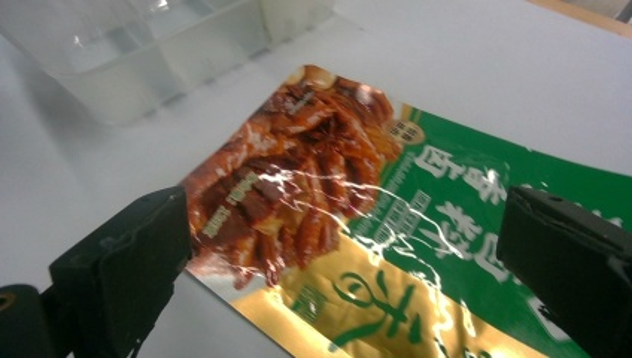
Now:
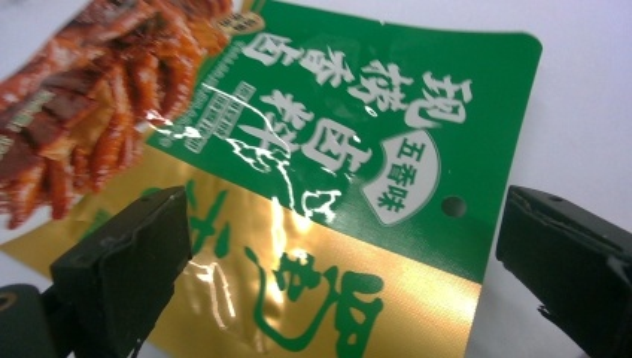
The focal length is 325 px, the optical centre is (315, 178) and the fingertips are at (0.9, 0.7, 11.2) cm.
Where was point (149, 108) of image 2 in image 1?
[342, 201]
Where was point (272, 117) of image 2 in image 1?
[447, 226]
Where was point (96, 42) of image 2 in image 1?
[287, 133]
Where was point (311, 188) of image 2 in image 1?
[485, 294]
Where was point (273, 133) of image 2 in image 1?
[449, 240]
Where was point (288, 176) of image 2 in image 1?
[464, 281]
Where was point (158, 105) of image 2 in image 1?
[349, 200]
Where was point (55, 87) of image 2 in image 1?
[258, 169]
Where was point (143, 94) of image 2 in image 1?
[336, 188]
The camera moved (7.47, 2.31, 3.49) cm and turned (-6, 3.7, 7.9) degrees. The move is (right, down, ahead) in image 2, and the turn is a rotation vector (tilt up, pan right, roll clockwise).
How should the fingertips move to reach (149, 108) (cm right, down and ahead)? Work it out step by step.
Match in image 1: (342, 201)
Lens distortion: small
With the camera's turn undone = (342, 201) rotated by (6, -3.7, -7.9) degrees = (322, 165)
Shift in x = 322 - 149 = 173 px
Pixels from centre = 322 - 315 = 7 px
Depth = (focal length * move right - pixels from centre * move ahead) / shift = (325 * 7.47 - 7 * 3.49) / 173 = (2427.75 - 24.43) / 173 = 2403.32 / 173 = 13.9 cm
Right of the camera = (x - centre x) * depth / focal length = (149 - 315) * 13.9 / 325 = -7.1 cm
Down from the camera = (y - centre y) * depth / focal length = (108 - 178) * 13.9 / 325 = -3.0 cm
From the fingertips = (right, down, depth) - fingertips = (-7.1, -3.0, 13.9) - (0.9, 0.7, 11.2) = (-8.0, -3.7, 2.7) cm
Would the fingertips close on that exact spot? no
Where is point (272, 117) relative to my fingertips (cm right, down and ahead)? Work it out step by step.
Match in image 1: (447, 226)
Lens distortion: small
With the camera's turn undone = (447, 226) rotated by (6, -3.7, -7.9) degrees = (425, 174)
Shift in x = 425 - 272 = 153 px
Pixels from centre = 425 - 315 = 110 px
Depth = (focal length * move right - pixels from centre * move ahead) / shift = (325 * 7.47 - 110 * 3.49) / 153 = (2427.75 - 383.9) / 153 = 2043.85 / 153 = 13.4 cm
Right of the camera = (x - centre x) * depth / focal length = (272 - 315) * 13.4 / 325 = -1.8 cm
Down from the camera = (y - centre y) * depth / focal length = (117 - 178) * 13.4 / 325 = -2.5 cm
From the fingertips = (right, down, depth) - fingertips = (-1.8, -2.5, 13.4) - (0.9, 0.7, 11.2) = (-2.7, -3.2, 2.2) cm
Would the fingertips close on that exact spot? no
